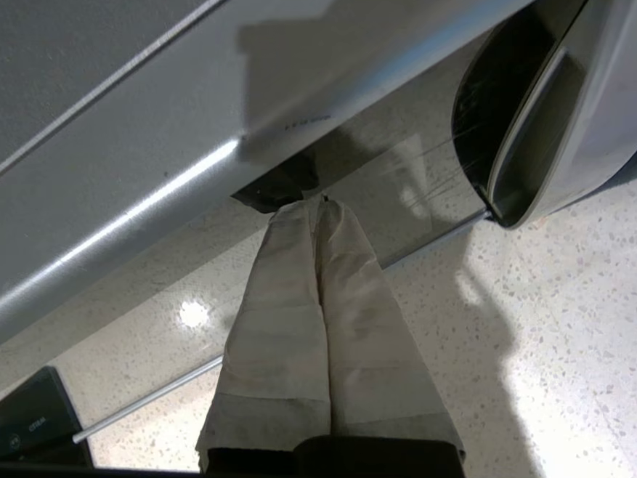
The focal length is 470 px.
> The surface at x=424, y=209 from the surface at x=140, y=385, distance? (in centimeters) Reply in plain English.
Somewhere around 27 centimeters.
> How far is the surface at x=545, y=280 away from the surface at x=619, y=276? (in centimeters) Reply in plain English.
roughly 4 centimeters
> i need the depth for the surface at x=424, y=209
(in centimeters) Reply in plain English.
33 centimeters, roughly.
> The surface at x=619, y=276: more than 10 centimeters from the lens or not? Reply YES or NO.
YES.
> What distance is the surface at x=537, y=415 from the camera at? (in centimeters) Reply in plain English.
I'd say 31 centimeters.
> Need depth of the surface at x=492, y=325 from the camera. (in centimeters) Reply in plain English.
About 33 centimeters from the camera.
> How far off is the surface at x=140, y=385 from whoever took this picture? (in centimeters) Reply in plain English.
Somewhere near 39 centimeters.
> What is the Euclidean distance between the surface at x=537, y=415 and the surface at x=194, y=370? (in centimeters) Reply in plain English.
Close to 25 centimeters.
